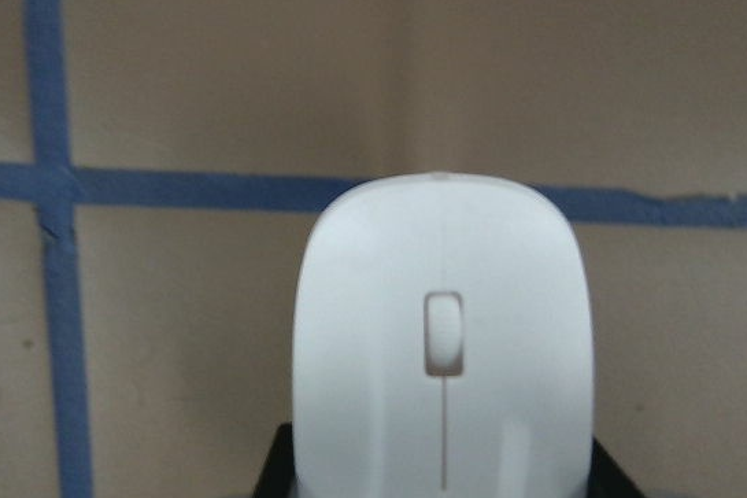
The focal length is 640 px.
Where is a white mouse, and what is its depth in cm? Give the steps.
Location: (443, 368)
Edge pixels: (294, 363), (591, 363)
Span in the image = 591 - 294 = 297 px
Actual span ≈ 5.8 cm
Distance = focal length * actual span / span in the image = 640 * 5.8 / 297 = 12.5 cm
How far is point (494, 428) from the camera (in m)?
0.126
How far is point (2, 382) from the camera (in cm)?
18.6
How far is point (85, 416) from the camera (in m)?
0.189
